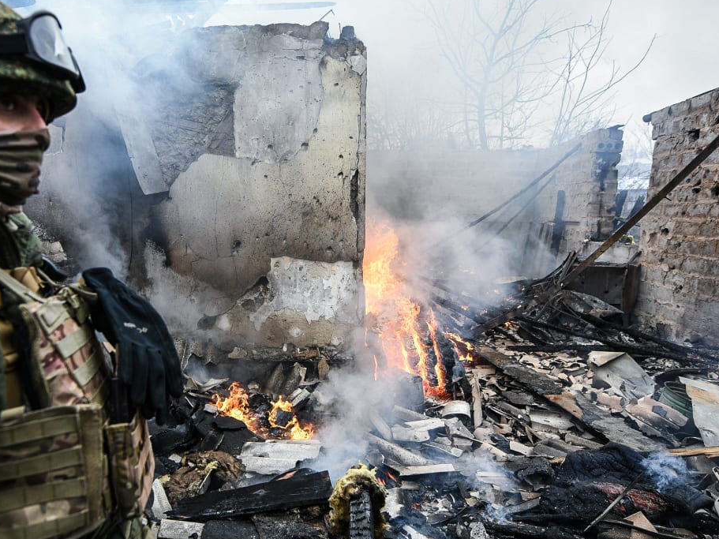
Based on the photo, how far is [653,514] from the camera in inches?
154

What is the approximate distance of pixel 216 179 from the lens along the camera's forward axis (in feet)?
16.6

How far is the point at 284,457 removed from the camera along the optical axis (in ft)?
13.8

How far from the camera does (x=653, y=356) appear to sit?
7524 millimetres

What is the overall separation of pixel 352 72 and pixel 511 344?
17.1 feet

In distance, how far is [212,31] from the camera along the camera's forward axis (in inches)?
191

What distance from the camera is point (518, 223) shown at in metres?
14.3

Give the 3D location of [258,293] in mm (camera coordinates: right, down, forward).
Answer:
(-1241, 288, 5391)

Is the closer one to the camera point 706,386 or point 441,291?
point 706,386

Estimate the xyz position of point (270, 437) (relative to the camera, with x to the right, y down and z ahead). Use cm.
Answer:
(-96, 176, 470)

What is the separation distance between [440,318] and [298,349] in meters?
4.26

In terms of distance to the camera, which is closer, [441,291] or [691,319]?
[691,319]

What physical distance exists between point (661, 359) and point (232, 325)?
20.6ft

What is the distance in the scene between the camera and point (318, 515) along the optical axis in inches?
137

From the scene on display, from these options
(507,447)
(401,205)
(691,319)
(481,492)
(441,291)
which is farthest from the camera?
(401,205)

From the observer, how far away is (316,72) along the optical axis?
5.09 m

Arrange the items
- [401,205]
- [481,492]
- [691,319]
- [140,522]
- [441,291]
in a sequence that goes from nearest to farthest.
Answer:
[140,522] < [481,492] < [691,319] < [441,291] < [401,205]

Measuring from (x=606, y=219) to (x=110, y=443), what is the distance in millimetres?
13219

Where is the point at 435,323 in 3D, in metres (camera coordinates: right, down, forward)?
(1.26, 0.98, 8.45)

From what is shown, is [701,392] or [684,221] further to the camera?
[684,221]

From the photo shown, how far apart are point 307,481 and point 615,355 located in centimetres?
509

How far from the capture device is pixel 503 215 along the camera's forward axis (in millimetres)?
14298

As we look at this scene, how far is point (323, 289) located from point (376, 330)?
1882mm
